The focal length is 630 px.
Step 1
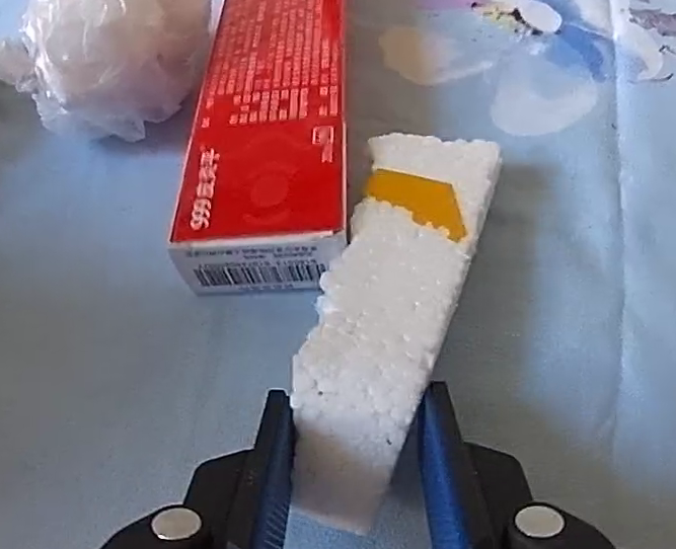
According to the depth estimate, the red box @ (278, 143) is 149 mm from the camera.
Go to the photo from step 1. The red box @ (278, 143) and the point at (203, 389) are 61 mm apart.
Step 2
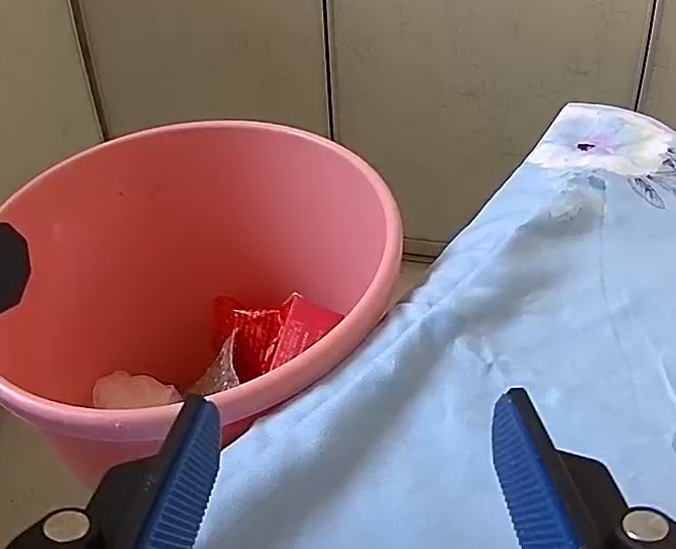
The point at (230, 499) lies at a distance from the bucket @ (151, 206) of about 245 mm.
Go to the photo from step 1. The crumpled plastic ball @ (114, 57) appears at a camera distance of 152 mm.
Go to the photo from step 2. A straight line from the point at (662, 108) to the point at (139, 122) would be 745 mm long.
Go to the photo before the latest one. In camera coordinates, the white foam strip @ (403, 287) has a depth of 128 mm.
